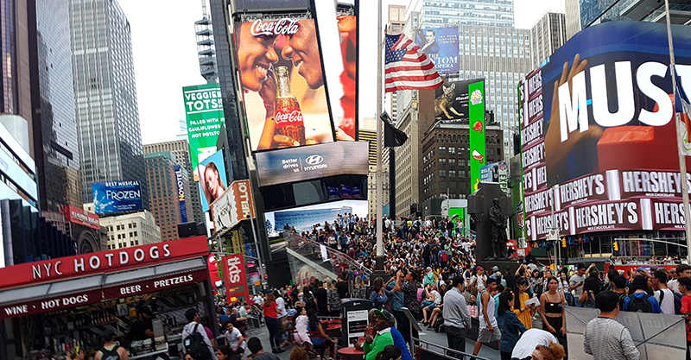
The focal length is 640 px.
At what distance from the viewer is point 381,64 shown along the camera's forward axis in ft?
72.8

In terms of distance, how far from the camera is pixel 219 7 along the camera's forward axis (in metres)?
60.2

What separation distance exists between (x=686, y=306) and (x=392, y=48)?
13.3 metres

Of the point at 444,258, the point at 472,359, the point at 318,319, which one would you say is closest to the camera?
the point at 472,359

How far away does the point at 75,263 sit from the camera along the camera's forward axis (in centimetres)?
1739

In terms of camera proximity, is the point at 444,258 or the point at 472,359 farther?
the point at 444,258

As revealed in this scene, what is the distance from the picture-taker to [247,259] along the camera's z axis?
66250 mm

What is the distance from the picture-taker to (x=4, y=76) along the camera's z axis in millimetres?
79188

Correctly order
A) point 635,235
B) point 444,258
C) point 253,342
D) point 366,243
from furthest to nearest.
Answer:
1. point 635,235
2. point 366,243
3. point 444,258
4. point 253,342

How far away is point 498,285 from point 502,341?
4.46 m

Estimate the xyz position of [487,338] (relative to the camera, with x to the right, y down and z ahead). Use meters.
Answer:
(2.44, 2.73, 11.05)

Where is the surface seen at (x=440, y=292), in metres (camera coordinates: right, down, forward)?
(2.87, 3.41, 19.58)

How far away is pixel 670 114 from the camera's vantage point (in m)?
53.0

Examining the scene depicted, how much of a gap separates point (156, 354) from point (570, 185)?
48277mm

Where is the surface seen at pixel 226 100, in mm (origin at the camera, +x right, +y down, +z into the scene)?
(-11709, -7835, 63500)

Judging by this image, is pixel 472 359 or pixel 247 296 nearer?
pixel 472 359

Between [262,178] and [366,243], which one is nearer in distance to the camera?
[366,243]

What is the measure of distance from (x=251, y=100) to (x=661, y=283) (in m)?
47.5

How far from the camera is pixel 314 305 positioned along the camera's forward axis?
52.3 ft

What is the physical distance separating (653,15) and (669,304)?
71547 mm

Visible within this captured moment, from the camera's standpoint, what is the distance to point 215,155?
254 ft

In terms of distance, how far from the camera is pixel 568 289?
15203 millimetres

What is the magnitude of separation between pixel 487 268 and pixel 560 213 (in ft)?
127
